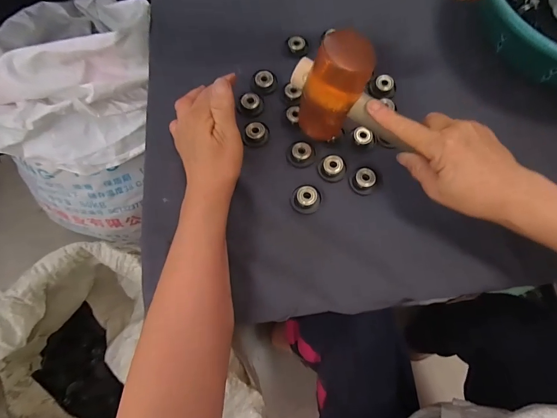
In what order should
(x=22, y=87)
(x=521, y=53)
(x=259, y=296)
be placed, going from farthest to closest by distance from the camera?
(x=22, y=87)
(x=521, y=53)
(x=259, y=296)

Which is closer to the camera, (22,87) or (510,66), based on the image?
(510,66)

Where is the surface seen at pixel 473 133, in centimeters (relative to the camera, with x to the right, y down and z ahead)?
(16.4, -6.3, 26.1)

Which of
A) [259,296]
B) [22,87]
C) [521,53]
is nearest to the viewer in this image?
[259,296]

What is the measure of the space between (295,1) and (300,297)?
0.356m

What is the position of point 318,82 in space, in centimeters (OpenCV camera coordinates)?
(3.8, -11.8, 30.0)

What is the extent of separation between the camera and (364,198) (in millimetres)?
358

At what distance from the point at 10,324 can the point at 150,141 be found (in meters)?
0.302

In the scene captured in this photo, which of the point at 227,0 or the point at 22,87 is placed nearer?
the point at 227,0

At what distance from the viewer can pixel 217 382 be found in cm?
29.2

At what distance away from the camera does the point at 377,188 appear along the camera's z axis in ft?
1.177

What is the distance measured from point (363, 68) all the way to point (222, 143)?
0.480 feet

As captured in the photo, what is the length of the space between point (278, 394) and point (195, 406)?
55.4cm

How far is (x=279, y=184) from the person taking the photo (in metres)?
0.362

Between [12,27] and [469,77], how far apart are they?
0.741m

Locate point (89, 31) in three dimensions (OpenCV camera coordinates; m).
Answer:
(-0.375, -0.357, 0.682)

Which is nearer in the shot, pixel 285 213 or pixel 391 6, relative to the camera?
pixel 285 213

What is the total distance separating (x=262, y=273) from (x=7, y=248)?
1.100m

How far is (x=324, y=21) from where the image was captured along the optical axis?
413 mm

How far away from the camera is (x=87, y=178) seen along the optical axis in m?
0.578

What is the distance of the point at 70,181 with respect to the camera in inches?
23.11

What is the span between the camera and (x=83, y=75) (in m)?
0.471

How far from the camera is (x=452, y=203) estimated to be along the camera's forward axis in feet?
0.895
